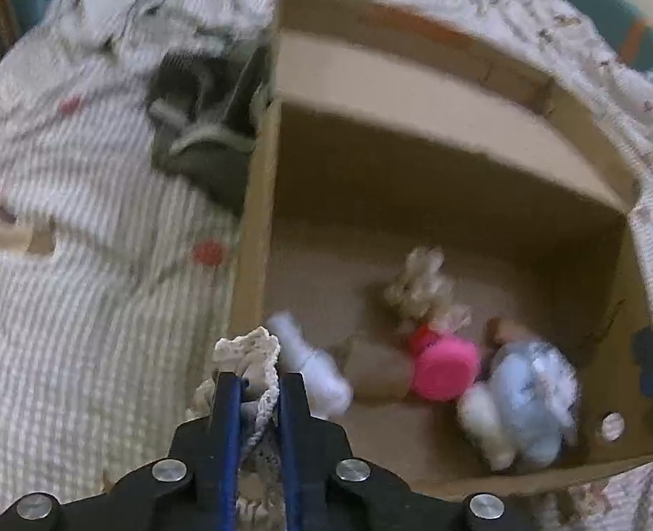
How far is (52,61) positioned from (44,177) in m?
0.143

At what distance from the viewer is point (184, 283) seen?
0.279 m

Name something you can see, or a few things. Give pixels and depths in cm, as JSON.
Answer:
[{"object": "open cardboard box", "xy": [406, 155], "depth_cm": 24.7}, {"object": "pink toy", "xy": [442, 369], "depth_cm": 26.0}]

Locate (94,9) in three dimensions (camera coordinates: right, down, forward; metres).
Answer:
(-0.233, -0.274, 0.358)

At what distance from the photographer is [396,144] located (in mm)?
238

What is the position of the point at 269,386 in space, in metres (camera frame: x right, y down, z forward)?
(-0.015, 0.033, 0.117)

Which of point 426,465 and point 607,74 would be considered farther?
point 607,74

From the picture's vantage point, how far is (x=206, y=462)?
82mm

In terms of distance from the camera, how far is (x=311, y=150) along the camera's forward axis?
0.796ft

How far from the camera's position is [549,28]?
889 mm

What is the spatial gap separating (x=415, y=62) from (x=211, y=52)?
0.648 feet

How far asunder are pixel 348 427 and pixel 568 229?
8.79 inches

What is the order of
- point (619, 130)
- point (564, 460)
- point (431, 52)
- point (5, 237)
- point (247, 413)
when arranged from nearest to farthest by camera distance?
1. point (247, 413)
2. point (5, 237)
3. point (564, 460)
4. point (431, 52)
5. point (619, 130)

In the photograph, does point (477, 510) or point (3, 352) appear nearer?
point (477, 510)

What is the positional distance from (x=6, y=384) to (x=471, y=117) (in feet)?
1.167

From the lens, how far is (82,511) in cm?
6.2

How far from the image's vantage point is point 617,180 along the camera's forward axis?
304 millimetres

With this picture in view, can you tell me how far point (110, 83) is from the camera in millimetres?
342
